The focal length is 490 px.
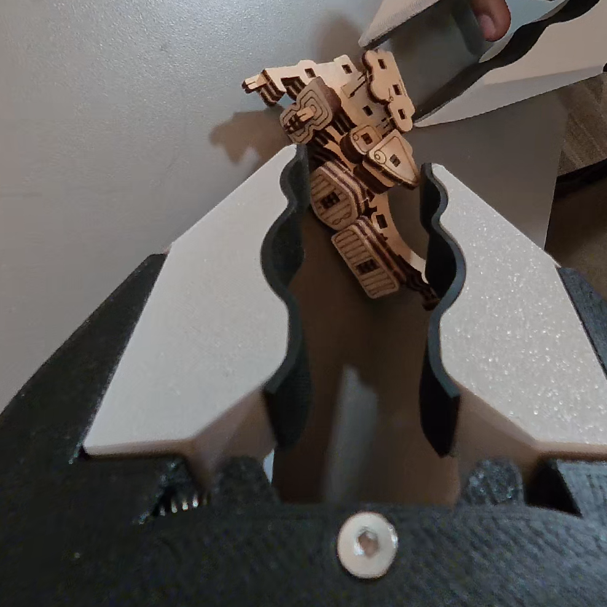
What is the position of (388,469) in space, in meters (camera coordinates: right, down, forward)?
(0.028, 0.048, 0.160)

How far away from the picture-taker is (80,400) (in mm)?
77

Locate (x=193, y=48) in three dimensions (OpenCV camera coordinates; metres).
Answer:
(-0.032, -0.075, 0.140)

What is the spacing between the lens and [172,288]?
92 mm

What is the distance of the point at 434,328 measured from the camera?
8.0 cm

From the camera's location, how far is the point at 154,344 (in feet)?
0.274

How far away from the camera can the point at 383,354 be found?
16.4cm

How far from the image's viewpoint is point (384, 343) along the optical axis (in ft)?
0.542

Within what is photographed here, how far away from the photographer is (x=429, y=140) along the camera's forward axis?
0.625 feet

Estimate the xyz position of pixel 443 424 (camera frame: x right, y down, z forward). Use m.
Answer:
(0.022, 0.018, 0.079)

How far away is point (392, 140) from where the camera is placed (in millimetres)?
140

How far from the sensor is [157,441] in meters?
0.071
